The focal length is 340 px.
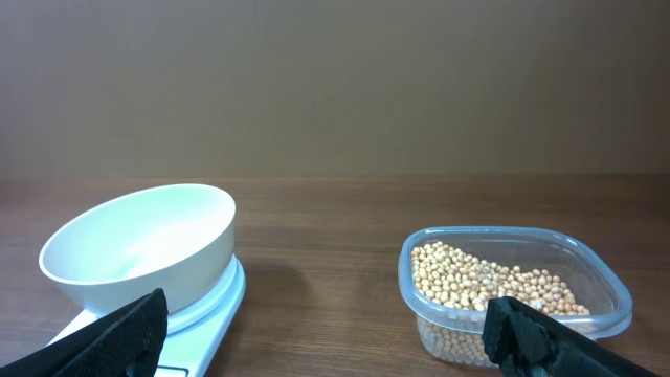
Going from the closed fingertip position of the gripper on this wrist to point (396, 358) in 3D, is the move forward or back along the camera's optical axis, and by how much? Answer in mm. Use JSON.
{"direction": "forward", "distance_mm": 194}

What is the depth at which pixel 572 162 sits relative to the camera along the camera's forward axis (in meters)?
0.569

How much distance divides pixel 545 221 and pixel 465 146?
0.601ft

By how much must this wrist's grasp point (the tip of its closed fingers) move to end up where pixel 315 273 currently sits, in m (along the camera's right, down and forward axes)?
(-0.018, 0.065, 0.302)

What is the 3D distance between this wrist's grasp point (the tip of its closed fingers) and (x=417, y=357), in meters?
0.235

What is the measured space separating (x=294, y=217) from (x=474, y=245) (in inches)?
10.80

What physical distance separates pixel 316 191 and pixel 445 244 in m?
0.304

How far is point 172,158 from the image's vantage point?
2.237 ft

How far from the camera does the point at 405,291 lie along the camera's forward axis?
263 millimetres

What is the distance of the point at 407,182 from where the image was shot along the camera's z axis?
597 millimetres

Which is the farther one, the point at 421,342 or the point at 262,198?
the point at 262,198

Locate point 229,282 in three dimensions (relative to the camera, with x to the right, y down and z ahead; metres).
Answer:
(-0.102, 0.095, 0.341)

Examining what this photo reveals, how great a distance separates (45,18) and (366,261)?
688 millimetres

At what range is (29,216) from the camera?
1.937 ft

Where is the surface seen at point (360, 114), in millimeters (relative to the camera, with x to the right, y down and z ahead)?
(50, -127, 586)

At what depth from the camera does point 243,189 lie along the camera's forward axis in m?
0.626

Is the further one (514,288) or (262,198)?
(262,198)

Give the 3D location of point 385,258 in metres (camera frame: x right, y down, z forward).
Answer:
(0.066, 0.085, 0.414)

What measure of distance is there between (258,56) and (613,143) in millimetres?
601

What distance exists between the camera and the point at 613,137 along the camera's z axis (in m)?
0.542

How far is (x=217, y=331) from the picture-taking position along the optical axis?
304 millimetres

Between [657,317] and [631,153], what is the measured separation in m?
0.355

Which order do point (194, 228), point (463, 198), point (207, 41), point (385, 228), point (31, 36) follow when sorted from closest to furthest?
point (194, 228) < point (385, 228) < point (463, 198) < point (207, 41) < point (31, 36)

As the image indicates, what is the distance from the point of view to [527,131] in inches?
21.95

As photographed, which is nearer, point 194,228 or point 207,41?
point 194,228

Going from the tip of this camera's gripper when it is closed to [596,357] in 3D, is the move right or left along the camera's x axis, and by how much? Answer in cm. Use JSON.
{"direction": "right", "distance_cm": 4.9}

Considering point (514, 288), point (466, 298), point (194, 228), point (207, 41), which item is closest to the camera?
point (466, 298)
